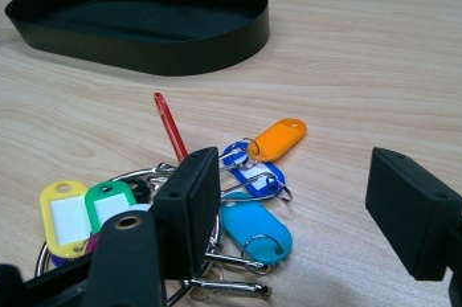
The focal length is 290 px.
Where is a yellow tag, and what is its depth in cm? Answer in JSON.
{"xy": [61, 197], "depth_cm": 14.5}
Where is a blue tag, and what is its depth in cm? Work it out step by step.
Location: (254, 228)
Edge pixels: (239, 245), (270, 213)
Apparent span = √((270 − 239)² + (245 − 213)²) = 45 px
True span ≈ 2.1 cm
Depth = focal length × true span ÷ apparent span = 290 × 2.1 ÷ 45 = 13.5 cm
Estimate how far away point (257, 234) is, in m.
0.133
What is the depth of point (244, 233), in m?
0.134
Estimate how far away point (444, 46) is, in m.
0.262
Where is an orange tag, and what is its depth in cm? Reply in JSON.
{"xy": [286, 132], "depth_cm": 18.4}
